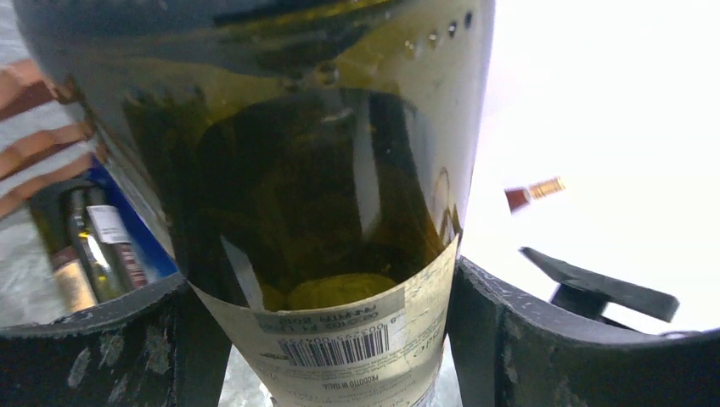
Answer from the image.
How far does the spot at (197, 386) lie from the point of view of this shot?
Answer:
Approximately 10.0 centimetres.
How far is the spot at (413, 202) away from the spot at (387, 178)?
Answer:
Approximately 0.9 centimetres.
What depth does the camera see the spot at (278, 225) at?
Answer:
Approximately 6.6 centimetres.
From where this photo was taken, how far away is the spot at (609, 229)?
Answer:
Approximately 78.5 centimetres.
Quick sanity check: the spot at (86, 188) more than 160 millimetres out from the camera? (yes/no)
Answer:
Yes.
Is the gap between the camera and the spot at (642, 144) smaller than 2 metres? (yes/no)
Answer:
Yes.
